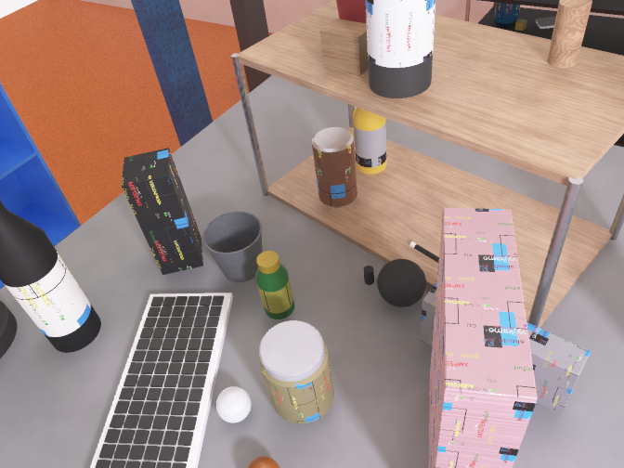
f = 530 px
[request] How far is the bottle near (370, 141) from where the picture was taken in cm?
[reply] 91.0
[request] Depth of the block near (344, 46) from the viewer in cm?
[reply] 67.8
[request] What's the depth of the cylinder near (568, 32) in this frame in cm?
[reply] 62.1
[request] How much distance separates the camera from the spot at pixel (264, 458) in cm?
[reply] 58.9
[request] The spot at pixel (316, 84) and the spot at pixel (565, 381): which is further from the camera?
[reply] spot at pixel (316, 84)
